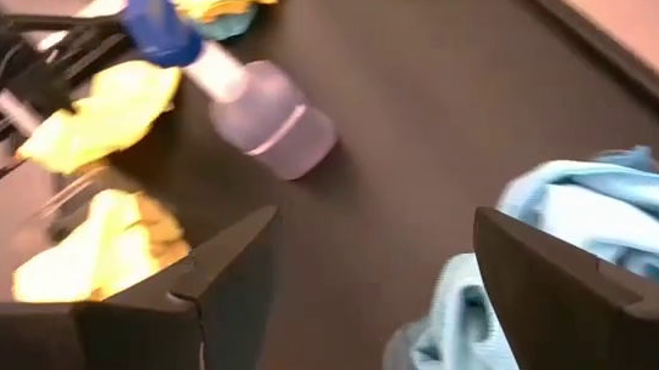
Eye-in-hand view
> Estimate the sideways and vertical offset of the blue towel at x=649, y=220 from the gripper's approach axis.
Right 20.2 centimetres, down 8.3 centimetres.
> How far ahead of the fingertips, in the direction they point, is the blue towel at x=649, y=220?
14.4 centimetres.
